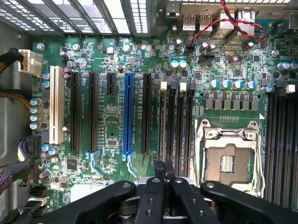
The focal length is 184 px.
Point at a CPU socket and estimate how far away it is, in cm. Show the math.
Position in the image: (228, 161)
Opposite edges: (194, 157), (261, 159)
Apparent size = sqrt((261 - 194)^2 + (159 - 157)^2) = 67 px
Real size: about 7.7 cm
Depth = focal length * real size / apparent size = 184 * 7.7 / 67 = 21.1 cm
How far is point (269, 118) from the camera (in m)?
0.209
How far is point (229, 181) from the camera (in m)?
0.211
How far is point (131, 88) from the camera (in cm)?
20.3
